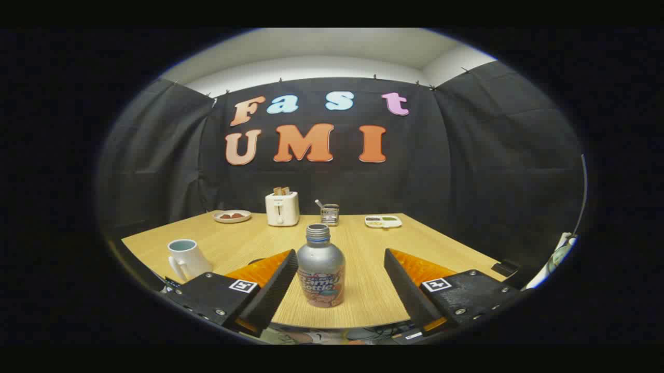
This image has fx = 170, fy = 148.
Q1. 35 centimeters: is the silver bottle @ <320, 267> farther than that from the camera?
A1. No

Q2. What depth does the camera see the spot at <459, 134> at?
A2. 73.3 centimeters

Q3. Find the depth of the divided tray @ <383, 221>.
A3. 65.2 centimeters

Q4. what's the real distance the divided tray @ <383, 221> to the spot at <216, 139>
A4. 103.9 centimeters

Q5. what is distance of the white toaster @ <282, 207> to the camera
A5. 61.0 centimeters

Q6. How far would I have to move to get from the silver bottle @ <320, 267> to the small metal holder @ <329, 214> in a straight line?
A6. 48.3 centimeters

